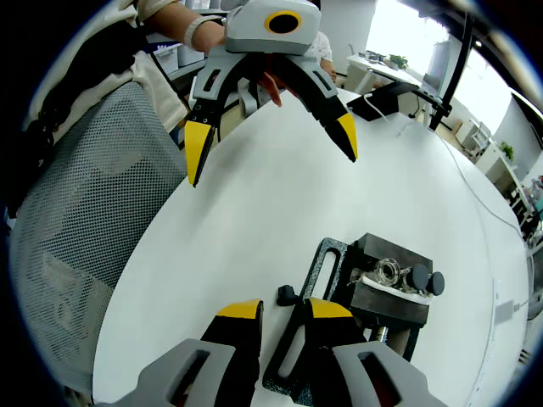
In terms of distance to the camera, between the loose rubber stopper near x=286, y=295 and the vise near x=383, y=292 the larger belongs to the loose rubber stopper.
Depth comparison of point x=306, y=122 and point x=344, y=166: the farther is point x=306, y=122.
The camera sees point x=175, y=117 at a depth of 195 mm.
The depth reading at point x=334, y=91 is 144 mm.
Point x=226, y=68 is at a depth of 111 mm.
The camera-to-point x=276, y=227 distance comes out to 179 mm.
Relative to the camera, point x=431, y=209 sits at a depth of 208 mm.
